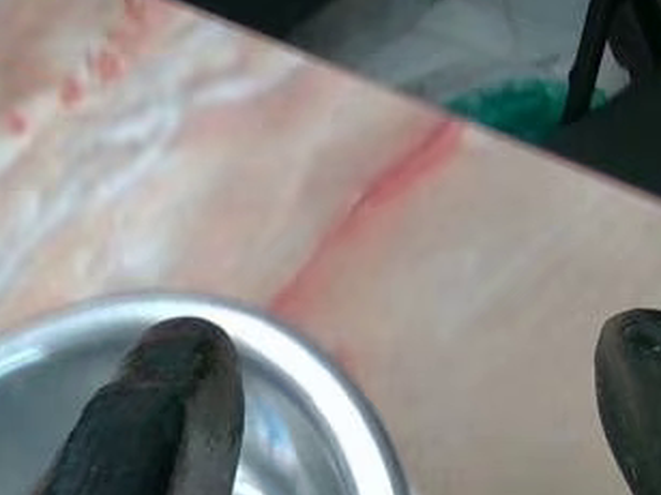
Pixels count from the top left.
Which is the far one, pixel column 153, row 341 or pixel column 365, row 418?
Pixel column 365, row 418.
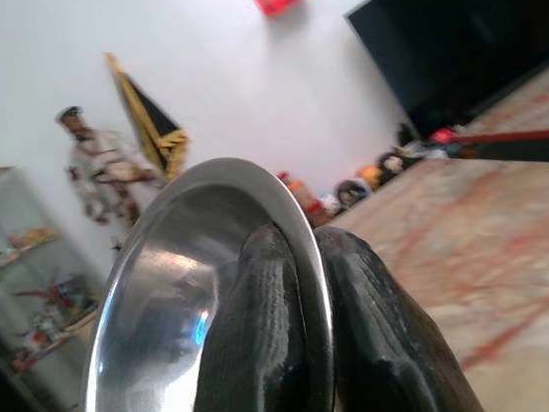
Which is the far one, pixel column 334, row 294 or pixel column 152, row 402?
Pixel column 152, row 402.
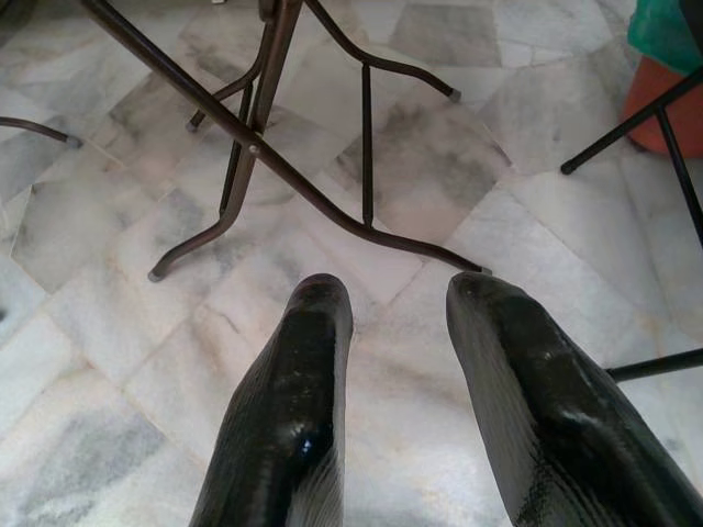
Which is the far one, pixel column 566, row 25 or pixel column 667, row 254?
Pixel column 566, row 25.
